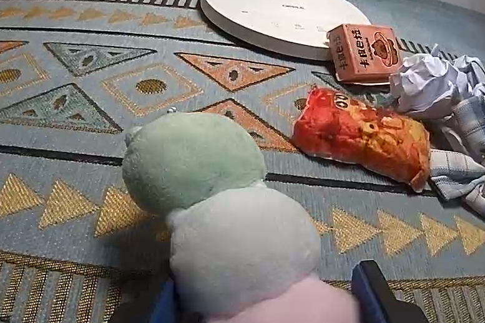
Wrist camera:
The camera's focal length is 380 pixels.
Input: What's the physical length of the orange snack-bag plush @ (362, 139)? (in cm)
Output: 8.0 cm end to end.
